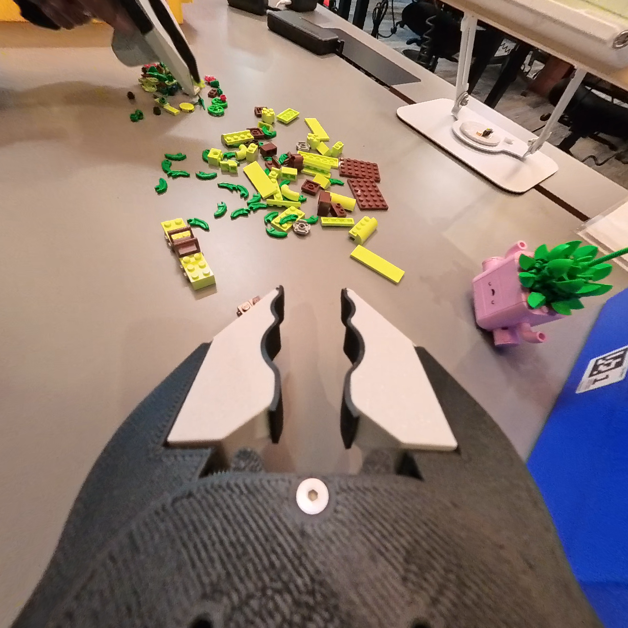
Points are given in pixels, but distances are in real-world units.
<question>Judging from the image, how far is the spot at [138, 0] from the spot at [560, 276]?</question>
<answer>41.6 cm</answer>
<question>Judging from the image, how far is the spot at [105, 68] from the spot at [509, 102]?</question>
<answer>362.6 cm</answer>
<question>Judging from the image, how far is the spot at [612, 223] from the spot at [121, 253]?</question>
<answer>55.7 cm</answer>
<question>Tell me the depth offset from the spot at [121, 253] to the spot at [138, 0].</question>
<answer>4.5 cm</answer>
